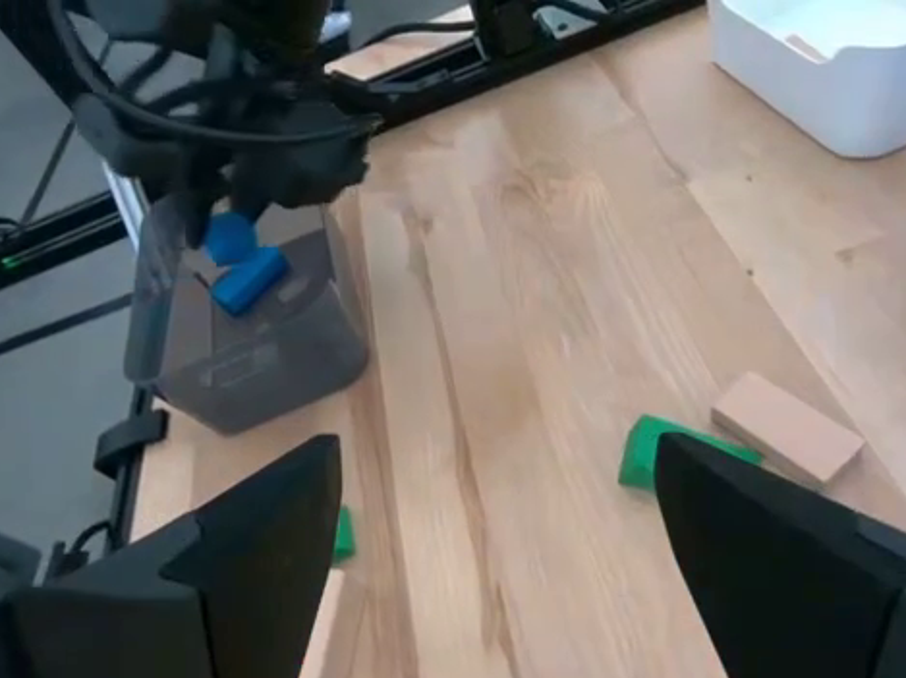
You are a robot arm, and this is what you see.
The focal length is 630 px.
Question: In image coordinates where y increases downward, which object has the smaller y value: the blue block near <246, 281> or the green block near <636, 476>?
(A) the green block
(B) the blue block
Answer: B

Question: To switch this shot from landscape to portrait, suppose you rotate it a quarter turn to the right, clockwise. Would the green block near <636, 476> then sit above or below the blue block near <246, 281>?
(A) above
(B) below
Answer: B

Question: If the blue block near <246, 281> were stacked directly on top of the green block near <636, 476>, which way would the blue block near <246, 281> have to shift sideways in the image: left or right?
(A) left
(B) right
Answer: B

